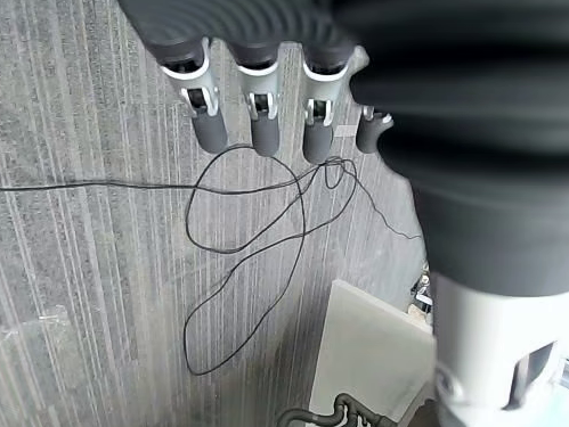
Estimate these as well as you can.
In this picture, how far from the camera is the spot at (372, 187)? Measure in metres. 1.562 m
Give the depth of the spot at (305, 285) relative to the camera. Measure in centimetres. 140.3 cm
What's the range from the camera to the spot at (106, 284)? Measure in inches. 31.7 in
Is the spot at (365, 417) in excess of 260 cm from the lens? No
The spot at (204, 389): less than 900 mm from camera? No
